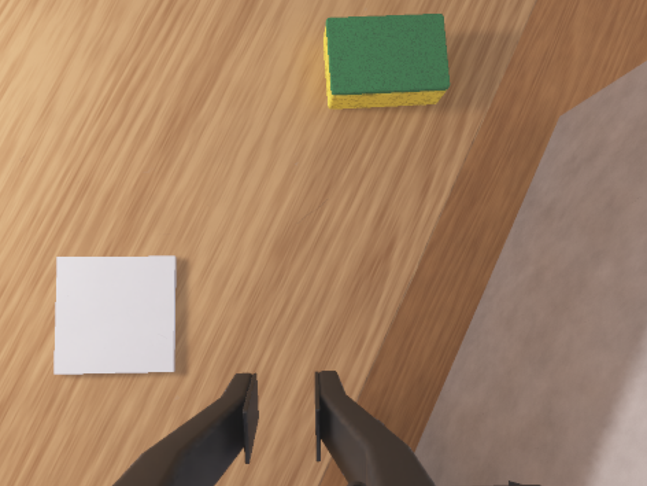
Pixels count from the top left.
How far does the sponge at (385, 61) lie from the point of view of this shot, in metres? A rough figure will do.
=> 0.41 metres.
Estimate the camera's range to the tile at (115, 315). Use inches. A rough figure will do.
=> 16 inches.
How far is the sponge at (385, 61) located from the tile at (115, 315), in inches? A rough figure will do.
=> 12 inches.
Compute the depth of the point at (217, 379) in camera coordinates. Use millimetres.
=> 414 millimetres.
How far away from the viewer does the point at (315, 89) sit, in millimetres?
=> 442 millimetres.
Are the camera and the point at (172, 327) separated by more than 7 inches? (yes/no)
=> Yes.
